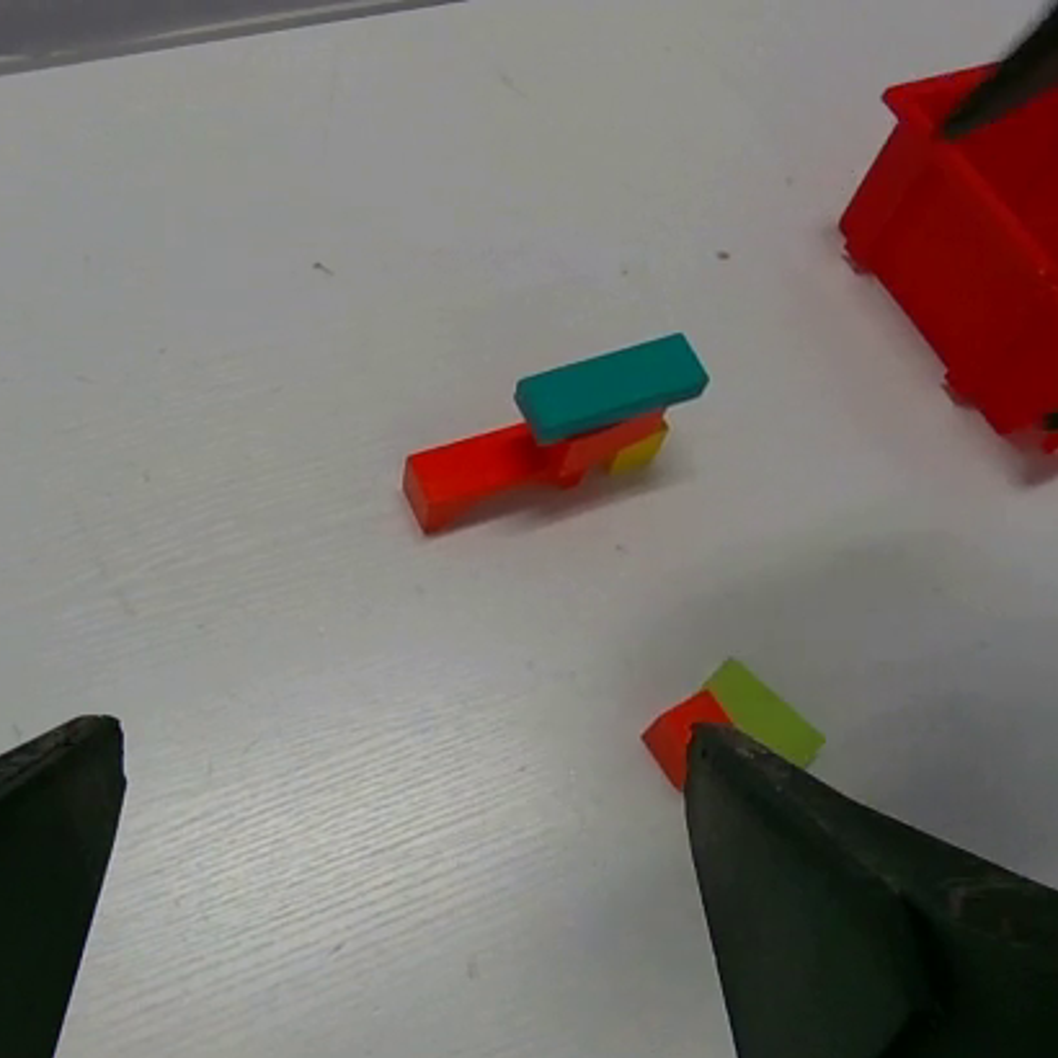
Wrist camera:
### If this photo were printed on thin paper and viewed from the printed side, on which side would the red plastic bin at (1002, 220) be: right or left?
Right.

### To get the red plastic bin at (1002, 220) more centred, should the arm rotate the camera a bit left?
No.

